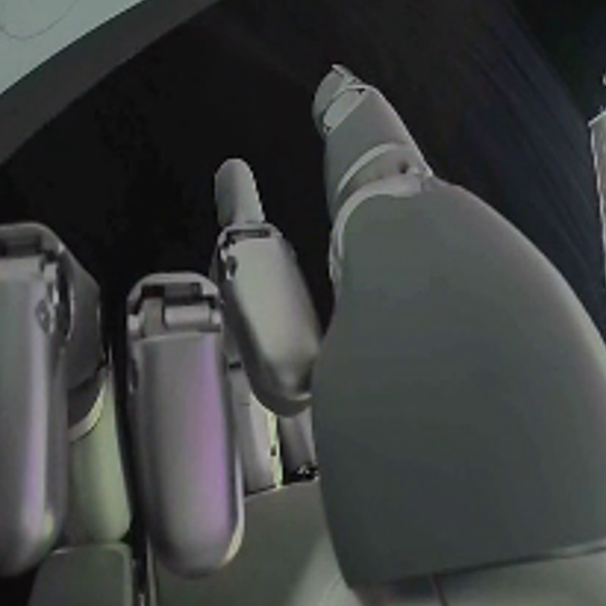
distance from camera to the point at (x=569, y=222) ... 178 cm
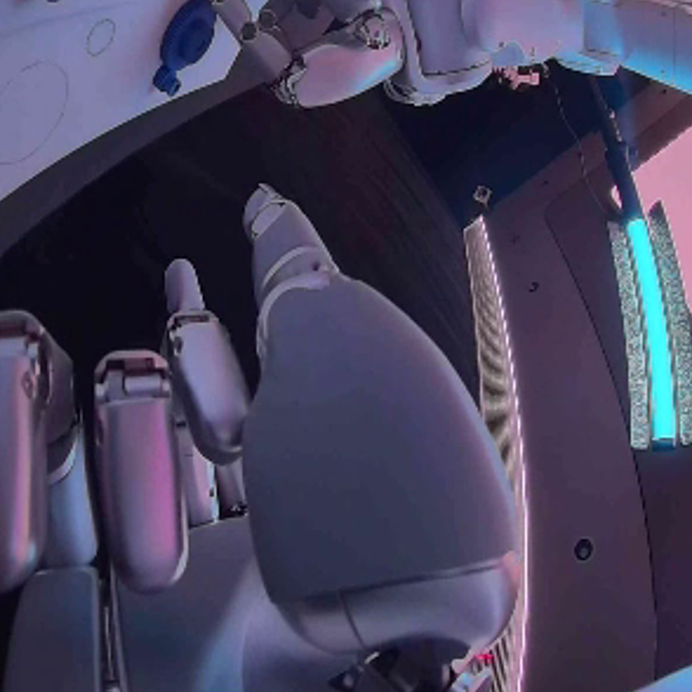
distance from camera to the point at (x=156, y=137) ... 33 cm
